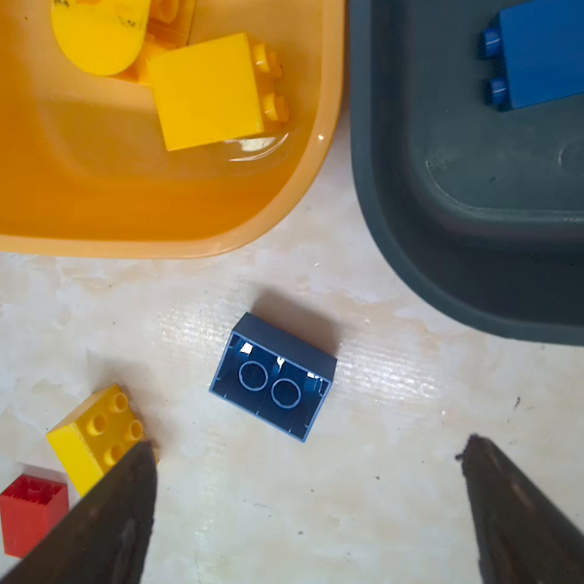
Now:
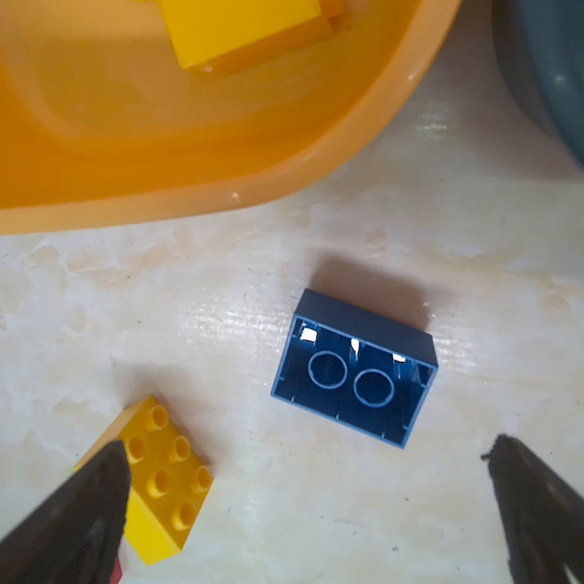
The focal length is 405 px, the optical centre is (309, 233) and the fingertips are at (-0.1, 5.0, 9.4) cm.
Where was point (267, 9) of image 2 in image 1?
[228, 123]
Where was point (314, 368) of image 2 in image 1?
[243, 373]
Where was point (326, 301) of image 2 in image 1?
[261, 323]
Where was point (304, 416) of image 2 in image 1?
[235, 412]
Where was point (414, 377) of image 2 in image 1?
[318, 390]
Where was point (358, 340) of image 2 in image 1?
[283, 358]
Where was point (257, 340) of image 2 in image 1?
[206, 348]
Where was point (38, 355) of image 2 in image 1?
[27, 340]
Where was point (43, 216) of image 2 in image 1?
[54, 244]
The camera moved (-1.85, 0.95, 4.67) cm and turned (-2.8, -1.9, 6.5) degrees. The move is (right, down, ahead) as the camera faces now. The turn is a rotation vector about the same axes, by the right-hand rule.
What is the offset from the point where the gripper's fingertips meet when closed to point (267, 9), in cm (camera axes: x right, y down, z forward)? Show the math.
In image 1: (228, 123)
Lens distortion: small
With the camera's turn undone = (228, 123) rotated by (2.8, 1.9, -6.5) degrees = (228, 112)
Shift in y = 112 - 9 = 103 px
Pixels from centre = 112 - 233 = -121 px
Depth = (focal length × move down - pixels from centre × move ahead) / shift = (405 × 0.95 - (-121) × 4.67) / 103 = (384.75 - (-565.07)) / 103 = 949.82 / 103 = 9.2 cm
Right of the camera ≈ -1.0 cm
Down from the camera ≈ -4.8 cm
From the fingertips = (right, down, depth) - fingertips = (-1.0, -4.8, 9.2) - (-0.1, 5.0, 9.4) = (-0.9, -9.8, -0.2) cm
Is that point where the fingertips would close? no
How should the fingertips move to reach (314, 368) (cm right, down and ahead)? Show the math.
In image 1: (243, 373)
Lens distortion: small
With the camera's turn undone = (243, 373) rotated by (2.8, 1.9, -6.5) degrees = (272, 356)
Shift in x = 272 - 314 = -42 px
Pixels from centre = 272 - 309 = -37 px
Depth = (focal length × move right - pixels from centre × move ahead) / shift = (405 × (-1.85) - (-37) × 4.67) / (-42) = (-749.25 - (-172.79)) / (-42) = -576.46 / (-42) = 13.7 cm
Right of the camera ≈ 0.2 cm
Down from the camera ≈ 4.3 cm
From the fingertips = (right, down, depth) - fingertips = (0.2, 4.3, 13.7) - (-0.1, 5.0, 9.4) = (0.3, -0.7, 4.3) cm
Is that point where the fingertips would close? no
